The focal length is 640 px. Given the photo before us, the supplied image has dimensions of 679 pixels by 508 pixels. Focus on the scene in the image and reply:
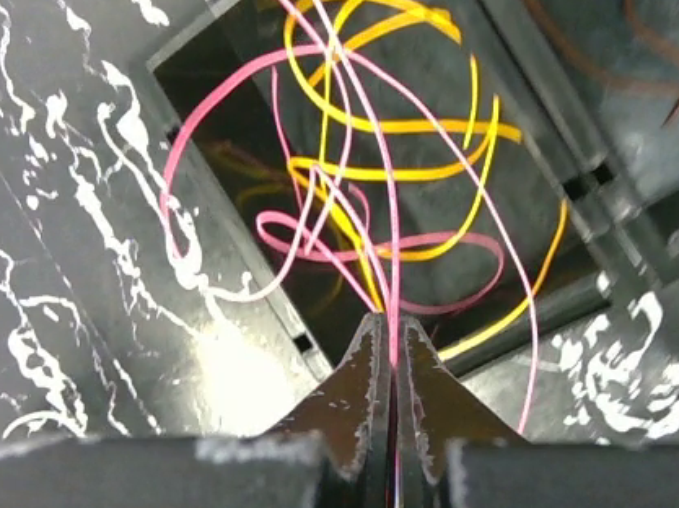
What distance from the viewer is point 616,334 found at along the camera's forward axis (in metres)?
0.276

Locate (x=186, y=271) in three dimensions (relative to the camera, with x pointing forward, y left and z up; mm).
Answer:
(345, 80, -9)

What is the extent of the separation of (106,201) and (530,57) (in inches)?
9.69

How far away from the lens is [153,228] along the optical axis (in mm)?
346

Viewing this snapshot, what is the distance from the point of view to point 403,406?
9.2cm

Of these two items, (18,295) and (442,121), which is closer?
(442,121)

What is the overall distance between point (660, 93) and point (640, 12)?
3.3 centimetres

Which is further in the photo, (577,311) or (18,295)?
(18,295)

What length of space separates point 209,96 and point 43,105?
0.141 m

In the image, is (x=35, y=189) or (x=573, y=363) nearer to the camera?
(x=573, y=363)

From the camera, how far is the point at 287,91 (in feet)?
0.989

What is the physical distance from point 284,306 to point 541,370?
0.131m

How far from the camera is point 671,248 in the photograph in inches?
7.58

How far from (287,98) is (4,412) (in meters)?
0.275

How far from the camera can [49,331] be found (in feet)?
1.268

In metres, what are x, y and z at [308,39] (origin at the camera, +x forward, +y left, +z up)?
(0.287, 0.013, 0.096)

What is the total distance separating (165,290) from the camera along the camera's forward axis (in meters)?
0.352

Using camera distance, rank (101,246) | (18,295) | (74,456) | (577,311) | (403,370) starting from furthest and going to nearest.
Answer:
(18,295) → (101,246) → (577,311) → (403,370) → (74,456)

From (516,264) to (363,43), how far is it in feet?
0.396

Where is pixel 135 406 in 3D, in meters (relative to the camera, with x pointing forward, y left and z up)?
(0.378, 0.116, -0.087)

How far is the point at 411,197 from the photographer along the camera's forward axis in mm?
292

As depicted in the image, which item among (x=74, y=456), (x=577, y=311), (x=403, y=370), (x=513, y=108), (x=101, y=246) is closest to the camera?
(x=74, y=456)

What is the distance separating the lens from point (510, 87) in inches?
7.60
